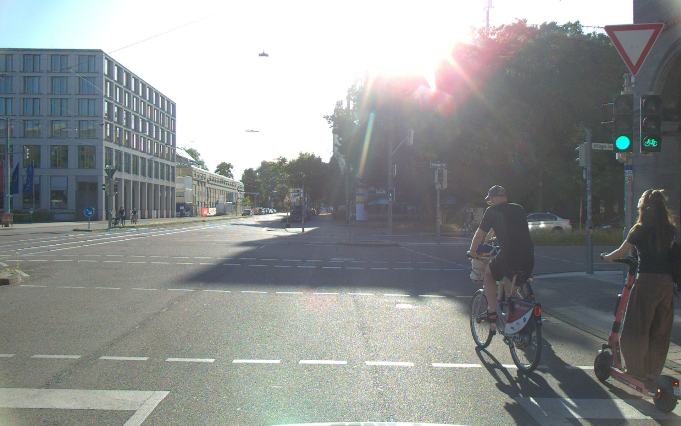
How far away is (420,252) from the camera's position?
21036 mm

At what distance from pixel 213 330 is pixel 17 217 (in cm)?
7017

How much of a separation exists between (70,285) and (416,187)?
39712 millimetres

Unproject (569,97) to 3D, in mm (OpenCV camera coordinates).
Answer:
(20145, -9672, 51721)

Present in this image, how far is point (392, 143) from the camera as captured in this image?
43827 mm

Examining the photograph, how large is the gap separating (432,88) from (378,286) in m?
35.6

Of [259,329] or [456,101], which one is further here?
[456,101]

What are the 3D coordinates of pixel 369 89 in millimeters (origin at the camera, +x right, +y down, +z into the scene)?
(2101, -10037, 50524)

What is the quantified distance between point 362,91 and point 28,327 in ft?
147

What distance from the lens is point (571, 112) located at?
4282 centimetres

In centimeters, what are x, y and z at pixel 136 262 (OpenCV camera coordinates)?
(-599, 143, 1633)

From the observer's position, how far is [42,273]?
517 inches

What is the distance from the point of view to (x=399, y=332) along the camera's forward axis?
7497 millimetres

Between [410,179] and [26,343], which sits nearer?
[26,343]

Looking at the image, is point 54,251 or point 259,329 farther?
point 54,251

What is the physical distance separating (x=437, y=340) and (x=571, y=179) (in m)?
37.7

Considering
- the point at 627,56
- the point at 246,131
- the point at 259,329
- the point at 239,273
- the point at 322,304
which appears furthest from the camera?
the point at 246,131

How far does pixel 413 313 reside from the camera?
30.2ft

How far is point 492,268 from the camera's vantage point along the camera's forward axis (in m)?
6.51

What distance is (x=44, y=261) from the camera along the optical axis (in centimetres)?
1612

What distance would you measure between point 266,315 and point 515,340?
3.86 metres

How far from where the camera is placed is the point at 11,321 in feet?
25.3

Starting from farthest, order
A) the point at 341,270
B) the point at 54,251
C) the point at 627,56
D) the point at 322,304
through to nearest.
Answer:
the point at 54,251 > the point at 341,270 > the point at 322,304 > the point at 627,56
